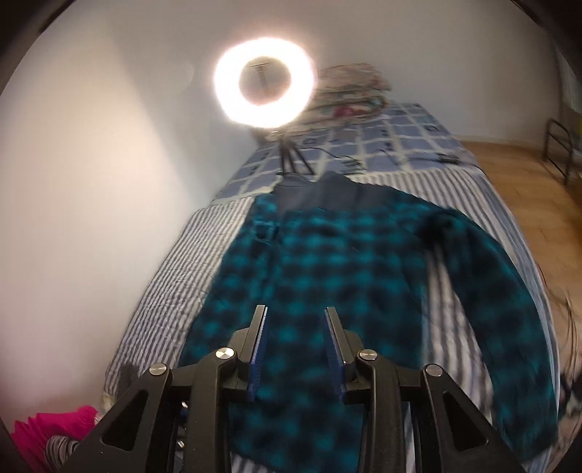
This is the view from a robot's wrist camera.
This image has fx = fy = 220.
farther from viewpoint point (183, 152) vs point (303, 245): point (183, 152)
point (216, 325) z distance from camera: 14.9 inches
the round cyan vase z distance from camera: not visible
the tripod at pixel (288, 156)–point (454, 322) distance: 23.6 inches
